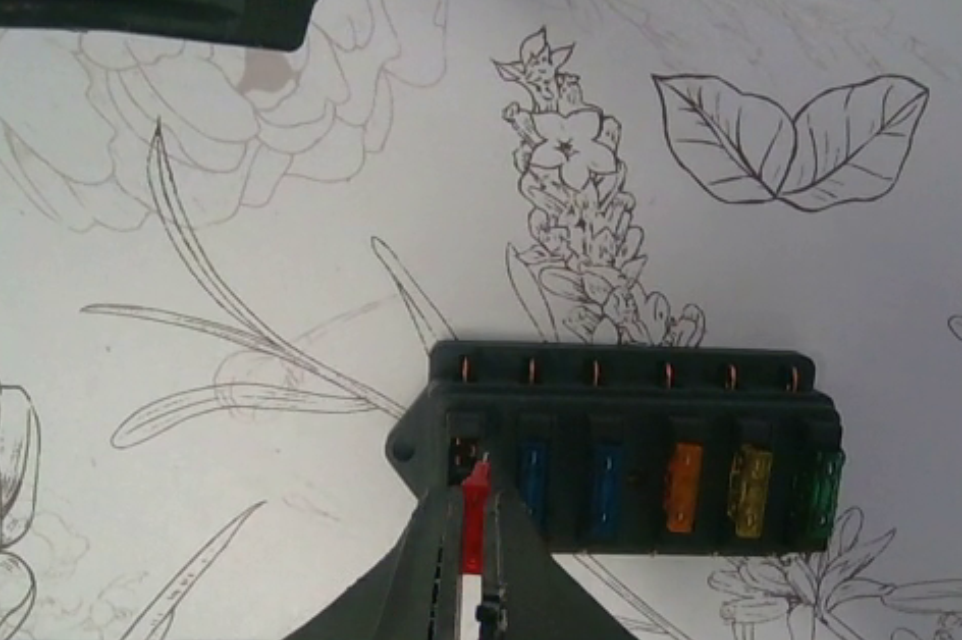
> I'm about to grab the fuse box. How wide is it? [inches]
Around 1.9 inches, I'd say.
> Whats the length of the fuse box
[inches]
Somewhere around 4.0 inches.
